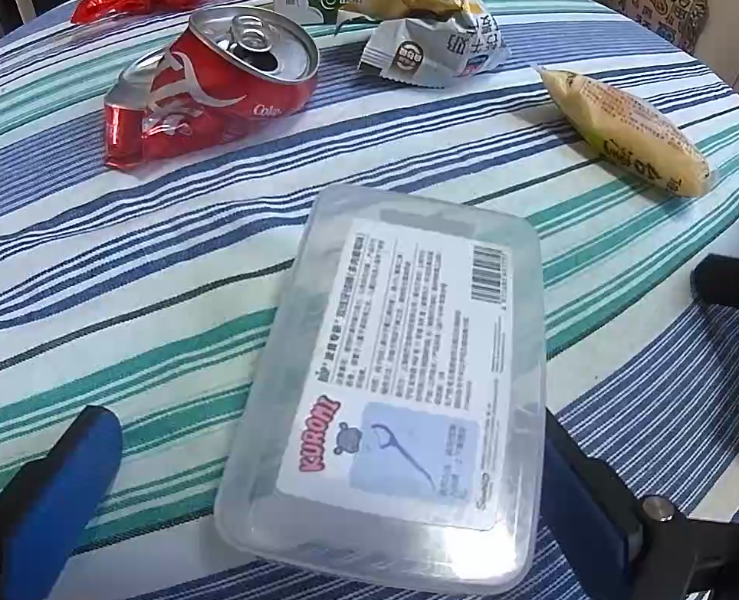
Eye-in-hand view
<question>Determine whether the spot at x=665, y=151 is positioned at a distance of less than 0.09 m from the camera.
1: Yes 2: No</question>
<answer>2</answer>
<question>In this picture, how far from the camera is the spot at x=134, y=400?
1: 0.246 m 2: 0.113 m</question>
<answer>2</answer>
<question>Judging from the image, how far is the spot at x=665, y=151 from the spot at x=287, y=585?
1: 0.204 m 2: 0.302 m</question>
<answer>1</answer>
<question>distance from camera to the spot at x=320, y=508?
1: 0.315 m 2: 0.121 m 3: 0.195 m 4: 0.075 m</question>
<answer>4</answer>
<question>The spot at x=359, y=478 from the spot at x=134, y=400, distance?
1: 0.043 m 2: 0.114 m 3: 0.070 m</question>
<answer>3</answer>
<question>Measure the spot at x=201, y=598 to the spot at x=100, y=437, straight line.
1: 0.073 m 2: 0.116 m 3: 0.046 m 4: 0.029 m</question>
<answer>3</answer>
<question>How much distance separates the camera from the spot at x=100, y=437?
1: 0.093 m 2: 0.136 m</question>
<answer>1</answer>
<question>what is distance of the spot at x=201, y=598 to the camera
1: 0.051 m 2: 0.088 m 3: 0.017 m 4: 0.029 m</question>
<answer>2</answer>
